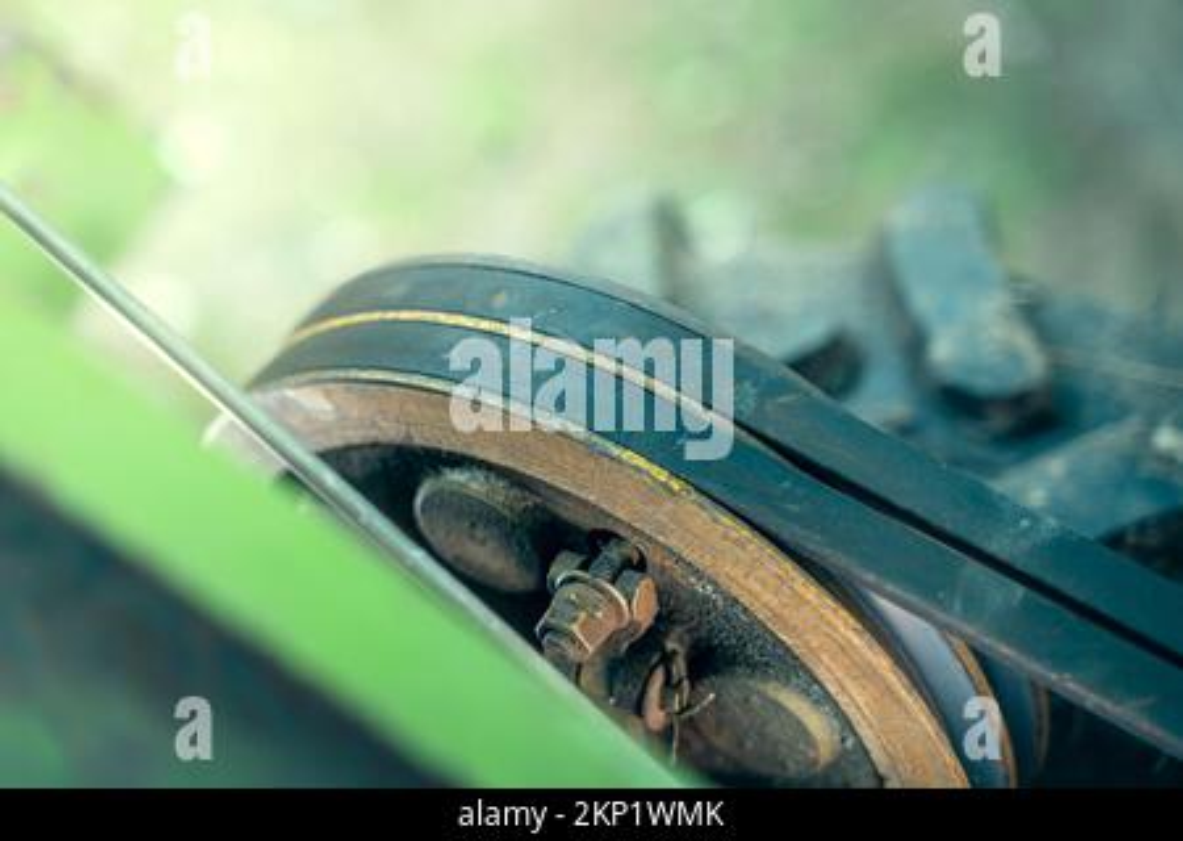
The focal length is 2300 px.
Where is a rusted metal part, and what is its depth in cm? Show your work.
Pixel: (679, 561)
Edge pixels: (279, 382), (963, 776)
Span in the image = sqrt((963 - 279)^2 + (776 - 382)^2) = 789 px
Physical span: about 21.9 cm
Depth = focal length * physical span / span in the image = 2300 * 21.9 / 789 = 63.8 cm
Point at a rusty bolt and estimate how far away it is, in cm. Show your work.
Pixel: (595, 605)
Edge pixels: (548, 658), (637, 553)
Span in the image = sqrt((637 - 548)^2 + (658 - 553)^2) = 138 px
Physical span: about 3.8 cm
Depth = focal length * physical span / span in the image = 2300 * 3.8 / 138 = 63.3 cm
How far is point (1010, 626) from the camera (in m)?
0.629
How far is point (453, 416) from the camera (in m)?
0.633
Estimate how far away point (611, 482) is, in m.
0.625
